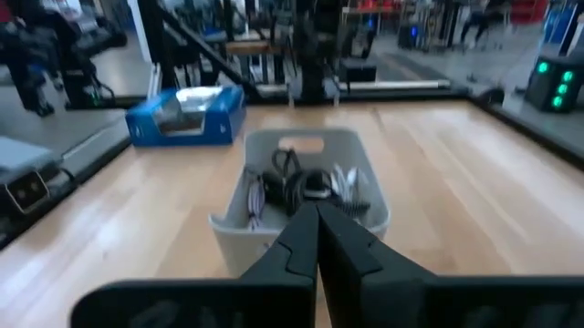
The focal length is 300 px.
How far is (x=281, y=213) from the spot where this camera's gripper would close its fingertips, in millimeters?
245

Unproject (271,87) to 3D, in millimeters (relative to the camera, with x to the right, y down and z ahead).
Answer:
(-55, -201, 779)

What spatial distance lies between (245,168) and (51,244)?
235 millimetres

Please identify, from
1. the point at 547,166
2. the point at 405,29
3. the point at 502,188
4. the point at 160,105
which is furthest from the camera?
the point at 405,29

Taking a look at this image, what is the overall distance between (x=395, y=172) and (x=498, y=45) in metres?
5.30

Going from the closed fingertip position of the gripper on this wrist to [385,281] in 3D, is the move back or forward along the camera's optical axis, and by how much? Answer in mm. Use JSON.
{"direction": "back", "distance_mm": 54}

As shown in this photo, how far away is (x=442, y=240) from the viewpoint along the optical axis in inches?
12.35

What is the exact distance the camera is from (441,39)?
4569mm

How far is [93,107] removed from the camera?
2.561 feet

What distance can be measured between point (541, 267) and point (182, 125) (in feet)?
1.75

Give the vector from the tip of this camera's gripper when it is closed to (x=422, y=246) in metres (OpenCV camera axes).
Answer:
(0.125, 0.067, 0.199)

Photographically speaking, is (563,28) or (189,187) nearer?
(189,187)

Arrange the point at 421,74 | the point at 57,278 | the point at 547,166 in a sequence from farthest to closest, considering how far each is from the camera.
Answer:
the point at 421,74, the point at 547,166, the point at 57,278

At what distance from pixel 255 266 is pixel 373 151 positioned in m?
0.46

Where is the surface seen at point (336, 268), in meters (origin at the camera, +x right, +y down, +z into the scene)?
(0.011, 0.027, 0.077)

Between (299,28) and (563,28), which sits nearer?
(299,28)

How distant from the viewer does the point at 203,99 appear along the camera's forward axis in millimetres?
585

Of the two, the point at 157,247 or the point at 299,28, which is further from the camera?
the point at 299,28

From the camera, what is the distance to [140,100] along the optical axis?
2.495 feet

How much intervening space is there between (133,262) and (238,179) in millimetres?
137

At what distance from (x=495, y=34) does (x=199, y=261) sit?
554.8cm

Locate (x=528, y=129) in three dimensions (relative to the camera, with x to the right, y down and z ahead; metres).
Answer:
(0.424, -0.063, 0.529)

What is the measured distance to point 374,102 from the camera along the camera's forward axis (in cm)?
71.2

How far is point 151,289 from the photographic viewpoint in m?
0.03

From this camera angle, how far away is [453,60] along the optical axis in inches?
161.40

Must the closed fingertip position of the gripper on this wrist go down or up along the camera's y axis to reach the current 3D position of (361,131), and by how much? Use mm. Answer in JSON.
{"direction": "up", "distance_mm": 82}

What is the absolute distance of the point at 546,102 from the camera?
110.97 inches
